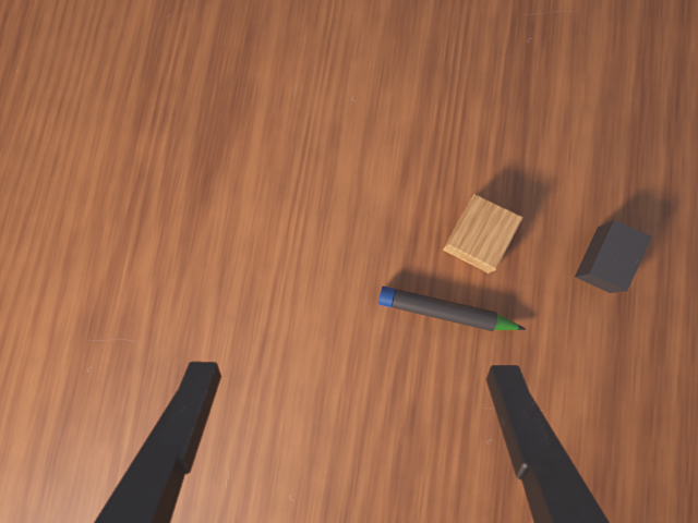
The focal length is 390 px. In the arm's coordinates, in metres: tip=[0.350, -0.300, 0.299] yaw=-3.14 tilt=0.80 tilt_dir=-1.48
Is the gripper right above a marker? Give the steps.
Marker: pixel (445, 309)
Going straight down, the gripper lands at: (377, 331)
Error right in the image ≈ 0.062 m
Error up in the image ≈ 0.021 m
Image right, in the arm's axes = (cos(yaw), sin(yaw)) = (cos(-3.14), sin(-3.14)) = (-1.000, -0.002)
Image up, in the arm's axes = (-sin(yaw), cos(yaw)) = (0.002, -1.000)
Move = error right × image right + error up × image up = 0.062 × (-1.000, -0.002) + 0.021 × (0.002, -1.000) = (-0.062, -0.021) m
New position = tip + move = (0.350, -0.300) + (-0.062, -0.021) = (0.288, -0.321) m
Length of the move = √((-0.062)² + (-0.021)²) = 0.065 m
Lined up (within 0.02 m)? 0.065 ≥ 0.02, so no
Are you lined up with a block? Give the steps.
Block: pixel (482, 233)
Going straight down, the gripper lands at: (377, 331)
Error right in the image ≈ 0.094 m
Error up in the image ≈ 0.089 m
Image right, in the arm's axes = (cos(yaw), sin(yaw)) = (cos(-3.14), sin(-3.14)) = (-1.000, -0.002)
Image up, in the arm's axes = (-sin(yaw), cos(yaw)) = (0.002, -1.000)
Move = error right × image right + error up × image up = 0.094 × (-1.000, -0.002) + 0.089 × (0.002, -1.000) = (-0.094, -0.089) m
New position = tip + move = (0.350, -0.300) + (-0.094, -0.089) = (0.256, -0.389) m
Length of the move = √((-0.094)² + (-0.089)²) = 0.129 m
Lined up (within 0.02 m)? 0.129 ≥ 0.02, so no
